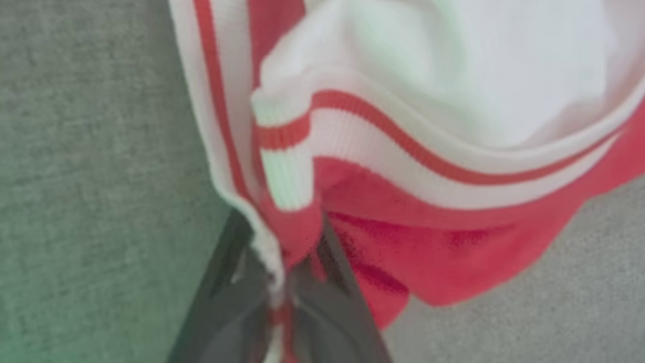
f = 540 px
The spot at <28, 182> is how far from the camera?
8.9 centimeters
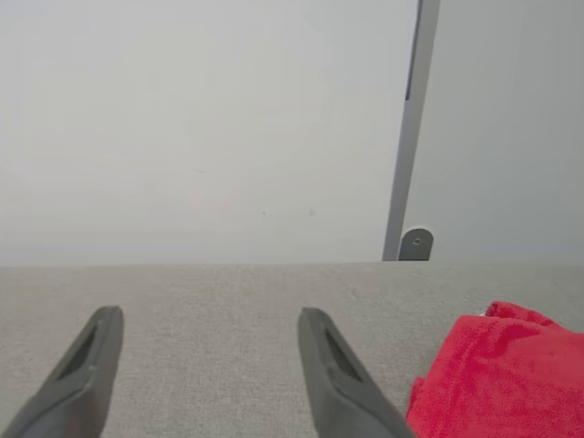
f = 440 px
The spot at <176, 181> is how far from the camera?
59.4 centimeters
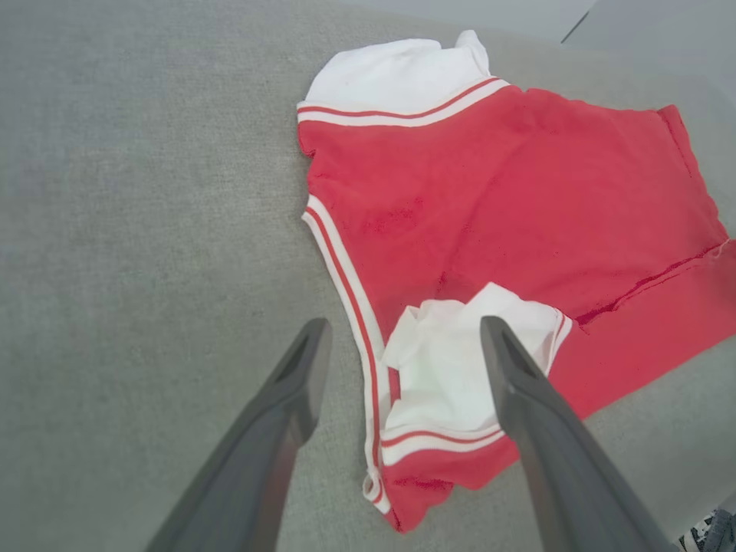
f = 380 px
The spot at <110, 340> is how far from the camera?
19.5 centimeters
